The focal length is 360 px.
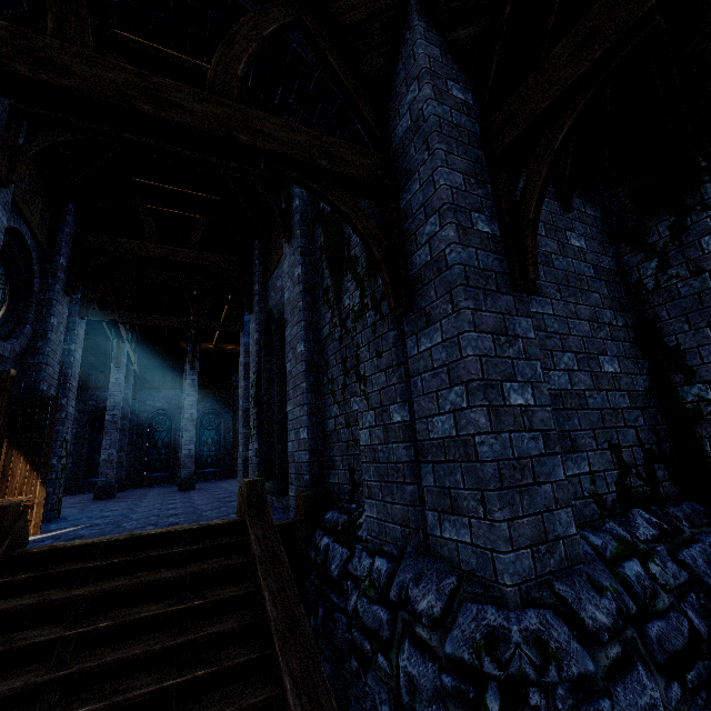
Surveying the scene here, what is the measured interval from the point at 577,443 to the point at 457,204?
2.42m

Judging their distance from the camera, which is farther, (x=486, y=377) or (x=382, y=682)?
(x=382, y=682)

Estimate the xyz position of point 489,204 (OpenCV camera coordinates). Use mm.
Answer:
(1201, -1351, 3189)

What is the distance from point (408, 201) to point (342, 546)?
3.81 metres

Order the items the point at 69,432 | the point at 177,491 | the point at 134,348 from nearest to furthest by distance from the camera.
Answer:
the point at 69,432
the point at 177,491
the point at 134,348

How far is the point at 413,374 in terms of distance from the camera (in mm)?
3201

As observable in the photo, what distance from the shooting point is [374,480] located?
12.2 ft

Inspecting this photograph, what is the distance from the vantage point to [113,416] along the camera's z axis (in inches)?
603

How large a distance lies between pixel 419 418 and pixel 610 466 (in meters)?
2.00

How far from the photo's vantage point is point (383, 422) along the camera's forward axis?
3617 mm

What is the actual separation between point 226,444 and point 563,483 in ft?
79.8

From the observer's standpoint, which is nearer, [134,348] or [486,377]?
[486,377]

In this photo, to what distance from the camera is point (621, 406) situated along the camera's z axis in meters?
3.78

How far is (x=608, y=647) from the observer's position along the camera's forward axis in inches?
85.4

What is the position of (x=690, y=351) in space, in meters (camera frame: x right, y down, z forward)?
(3.59, -0.04, 3.81)

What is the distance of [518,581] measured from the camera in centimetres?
224

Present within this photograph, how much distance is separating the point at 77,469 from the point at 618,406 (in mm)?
25644

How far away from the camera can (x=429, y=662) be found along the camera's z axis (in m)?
2.43

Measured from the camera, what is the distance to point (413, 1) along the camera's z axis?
11.7 ft

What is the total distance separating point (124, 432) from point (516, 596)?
69.6 feet

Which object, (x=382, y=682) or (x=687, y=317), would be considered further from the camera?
(x=687, y=317)

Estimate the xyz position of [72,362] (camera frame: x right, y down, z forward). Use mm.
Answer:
(-7624, 195, 9586)

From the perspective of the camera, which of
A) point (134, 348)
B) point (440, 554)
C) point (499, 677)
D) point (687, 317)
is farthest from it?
point (134, 348)
